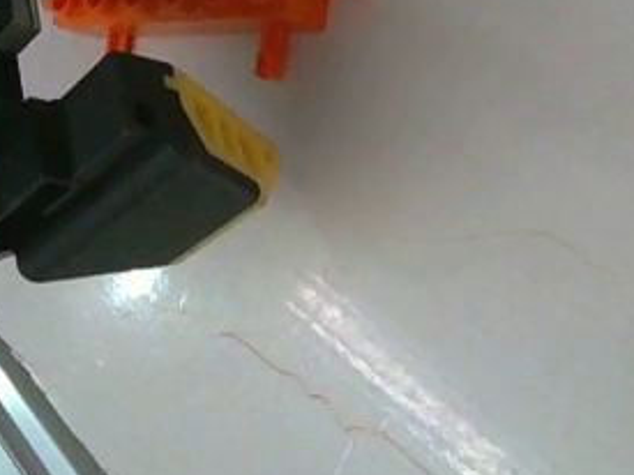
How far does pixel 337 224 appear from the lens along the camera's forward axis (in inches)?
9.94

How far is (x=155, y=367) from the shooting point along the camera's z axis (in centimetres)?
28.6

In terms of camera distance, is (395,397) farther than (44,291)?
No

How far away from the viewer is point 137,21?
271mm

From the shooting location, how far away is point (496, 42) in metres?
0.228

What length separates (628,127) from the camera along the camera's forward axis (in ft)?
0.691

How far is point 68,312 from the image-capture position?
30.8 centimetres

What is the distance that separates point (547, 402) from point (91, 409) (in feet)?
0.496

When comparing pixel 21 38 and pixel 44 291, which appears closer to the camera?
pixel 21 38

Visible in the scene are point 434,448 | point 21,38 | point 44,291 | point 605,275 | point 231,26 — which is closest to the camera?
point 21,38

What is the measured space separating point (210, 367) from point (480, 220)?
0.095 metres

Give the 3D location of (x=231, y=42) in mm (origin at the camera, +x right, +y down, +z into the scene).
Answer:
(-26, -60, 275)

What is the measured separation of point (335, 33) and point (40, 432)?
16.8cm

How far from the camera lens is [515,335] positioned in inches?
8.83

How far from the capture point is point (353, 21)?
0.252 m

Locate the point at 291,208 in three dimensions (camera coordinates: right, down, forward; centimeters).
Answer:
(-0.7, -0.9, 26.1)

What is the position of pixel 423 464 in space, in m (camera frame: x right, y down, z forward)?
(0.027, 0.056, 0.237)

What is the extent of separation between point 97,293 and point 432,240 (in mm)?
121

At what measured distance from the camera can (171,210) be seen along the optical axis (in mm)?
200

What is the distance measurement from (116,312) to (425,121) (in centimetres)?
12.2

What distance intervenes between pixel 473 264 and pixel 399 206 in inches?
1.00

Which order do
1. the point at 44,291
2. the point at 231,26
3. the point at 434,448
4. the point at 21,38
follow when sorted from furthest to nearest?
the point at 44,291, the point at 231,26, the point at 434,448, the point at 21,38

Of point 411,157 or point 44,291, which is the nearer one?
point 411,157
